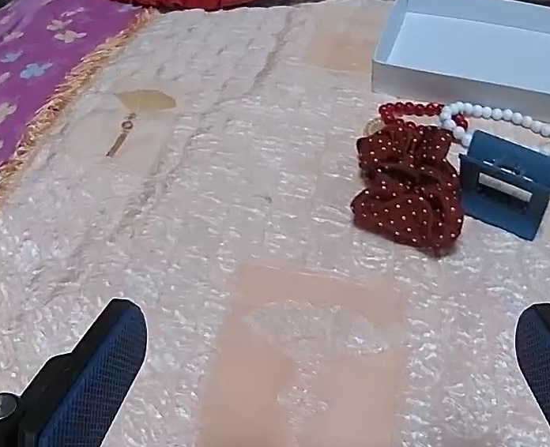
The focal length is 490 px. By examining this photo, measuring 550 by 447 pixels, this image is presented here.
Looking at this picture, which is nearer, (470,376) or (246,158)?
(470,376)

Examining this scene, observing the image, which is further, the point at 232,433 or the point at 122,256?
the point at 122,256

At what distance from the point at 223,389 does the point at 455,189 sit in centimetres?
18.3

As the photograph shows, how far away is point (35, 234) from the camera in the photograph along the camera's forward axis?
1.080ft

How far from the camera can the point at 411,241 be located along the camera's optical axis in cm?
29.1

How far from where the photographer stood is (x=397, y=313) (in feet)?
0.85

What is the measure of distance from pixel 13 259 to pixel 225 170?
172 mm

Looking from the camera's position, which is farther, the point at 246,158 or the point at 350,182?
the point at 246,158

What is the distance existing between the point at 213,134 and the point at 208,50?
165mm

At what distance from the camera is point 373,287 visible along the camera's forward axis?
0.895ft

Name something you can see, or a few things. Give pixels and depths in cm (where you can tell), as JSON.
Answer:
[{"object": "white bead string", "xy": [502, 122]}, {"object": "empty white tray", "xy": [527, 84]}, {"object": "dark red dotted scrunchie", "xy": [409, 192], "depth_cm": 28.6}, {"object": "blue hair clip", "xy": [506, 195], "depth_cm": 28.6}]

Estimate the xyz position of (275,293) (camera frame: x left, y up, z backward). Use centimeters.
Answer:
(0.0, -4.0, -27.7)

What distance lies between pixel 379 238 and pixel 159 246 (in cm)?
14.1

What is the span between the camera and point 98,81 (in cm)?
48.7

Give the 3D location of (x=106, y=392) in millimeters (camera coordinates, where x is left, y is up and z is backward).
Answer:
(36, -35, -93)

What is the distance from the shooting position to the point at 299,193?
33.4 cm

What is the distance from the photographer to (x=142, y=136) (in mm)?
403

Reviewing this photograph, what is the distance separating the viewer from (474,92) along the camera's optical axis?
373 millimetres
